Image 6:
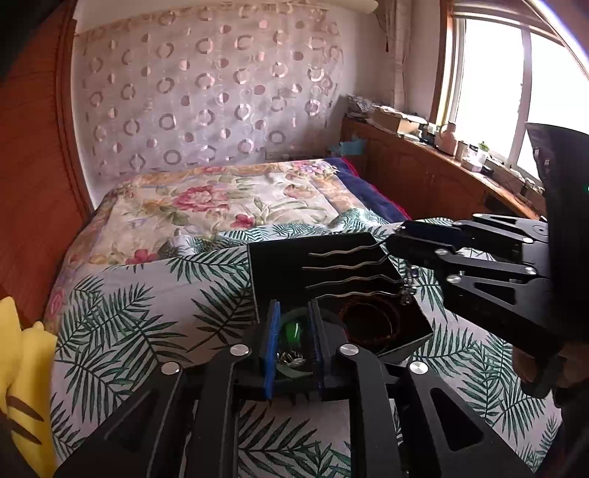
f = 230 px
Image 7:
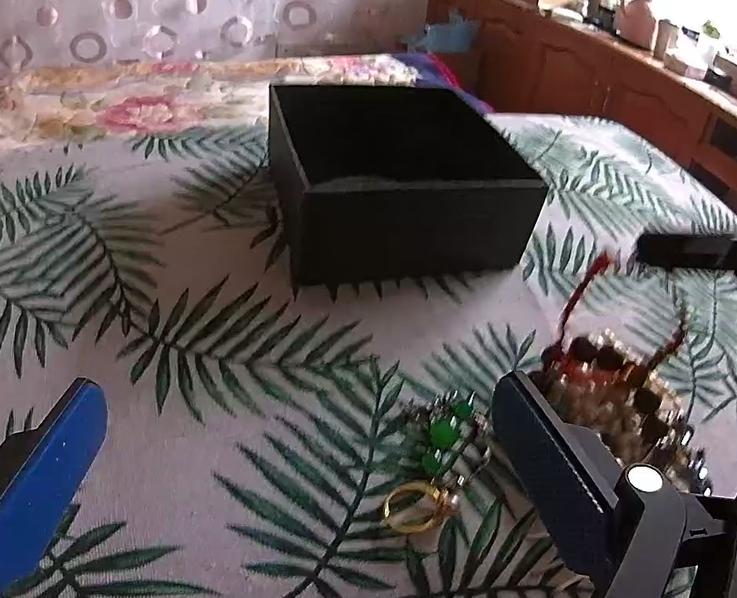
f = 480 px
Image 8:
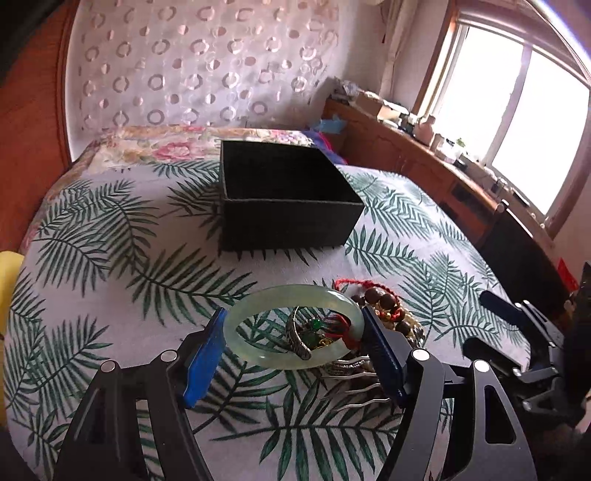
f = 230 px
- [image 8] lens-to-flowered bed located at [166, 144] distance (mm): 921
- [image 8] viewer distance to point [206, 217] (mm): 223
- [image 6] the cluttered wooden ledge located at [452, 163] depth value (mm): 1037
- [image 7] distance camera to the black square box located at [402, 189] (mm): 203
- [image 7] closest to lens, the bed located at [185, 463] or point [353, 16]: bed located at [185, 463]
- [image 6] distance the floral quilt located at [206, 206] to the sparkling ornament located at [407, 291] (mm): 878
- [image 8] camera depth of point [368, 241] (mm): 260
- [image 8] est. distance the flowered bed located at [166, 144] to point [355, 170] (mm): 997
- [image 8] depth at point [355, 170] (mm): 404
